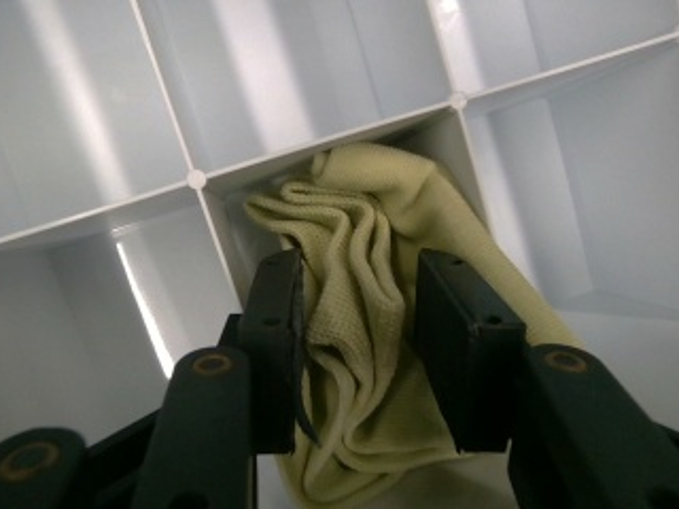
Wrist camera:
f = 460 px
- Can you tell if pixel (569, 100) is closer to the camera than the soft yellow cloth at (372, 319)?
- nope
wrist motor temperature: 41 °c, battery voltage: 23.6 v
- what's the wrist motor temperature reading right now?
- 41 °c
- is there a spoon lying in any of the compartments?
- no, there's no spoon
- Which is closer to where the photo was taken from, pixel (442, 119) or pixel (266, 312)?
- pixel (266, 312)
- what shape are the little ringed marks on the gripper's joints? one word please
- round
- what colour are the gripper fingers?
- the gripper fingers are black.
- Work out how far pixel (374, 155) is from the camera's viewpoint. No need to be exact.
- 4 inches
